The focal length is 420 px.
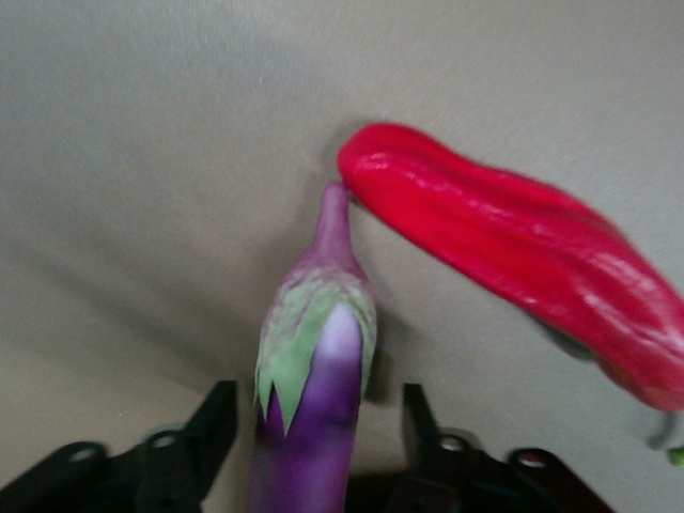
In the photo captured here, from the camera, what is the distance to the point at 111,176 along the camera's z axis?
14.5cm

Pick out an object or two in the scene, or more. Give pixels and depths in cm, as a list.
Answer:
- chili [524,257]: 12.2 cm
- eggplant [312,397]: 12.0 cm

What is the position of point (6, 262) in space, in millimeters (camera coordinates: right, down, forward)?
(-127, 0, 154)

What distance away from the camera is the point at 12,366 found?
164 millimetres

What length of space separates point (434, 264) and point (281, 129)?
0.071 metres

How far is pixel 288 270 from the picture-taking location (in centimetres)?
15.2

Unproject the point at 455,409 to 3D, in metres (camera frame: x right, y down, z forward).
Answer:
(0.044, 0.059, 0.163)

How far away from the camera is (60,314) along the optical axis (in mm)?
159

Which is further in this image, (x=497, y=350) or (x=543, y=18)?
(x=497, y=350)

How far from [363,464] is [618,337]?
0.351 feet

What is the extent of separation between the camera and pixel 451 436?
0.116 meters

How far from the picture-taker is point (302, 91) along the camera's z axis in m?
0.137

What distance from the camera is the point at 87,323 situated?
0.522 feet

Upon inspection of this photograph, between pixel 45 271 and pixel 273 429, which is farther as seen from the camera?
pixel 45 271

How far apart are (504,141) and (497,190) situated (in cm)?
2.4

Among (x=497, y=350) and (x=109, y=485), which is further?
(x=497, y=350)

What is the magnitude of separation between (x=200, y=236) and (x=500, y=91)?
114 millimetres

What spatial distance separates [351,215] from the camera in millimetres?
146
